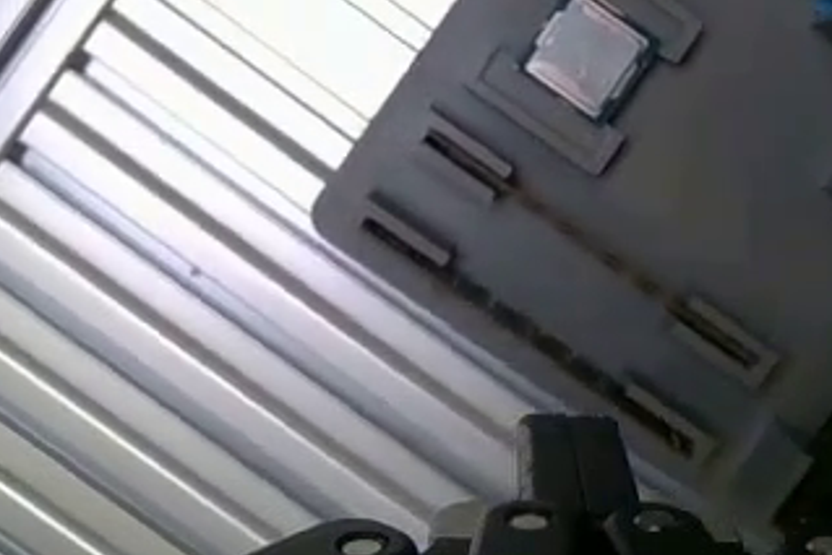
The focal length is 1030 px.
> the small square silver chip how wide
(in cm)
Looks like 3.5 centimeters.
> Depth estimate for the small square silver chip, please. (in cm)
Somewhere near 34.8 centimeters.
